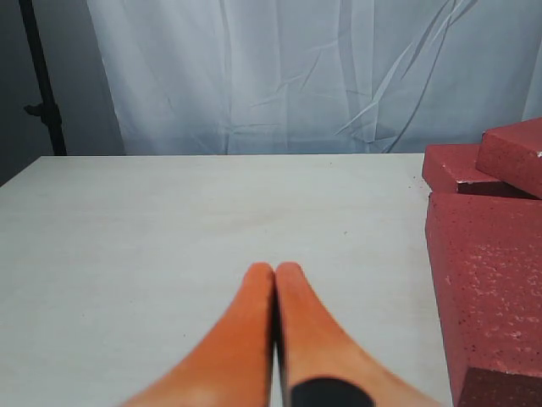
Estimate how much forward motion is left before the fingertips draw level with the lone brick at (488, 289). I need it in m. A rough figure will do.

0.18 m

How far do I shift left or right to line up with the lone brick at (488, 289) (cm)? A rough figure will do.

17 cm to the right

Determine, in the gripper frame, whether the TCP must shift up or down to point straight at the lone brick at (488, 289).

down

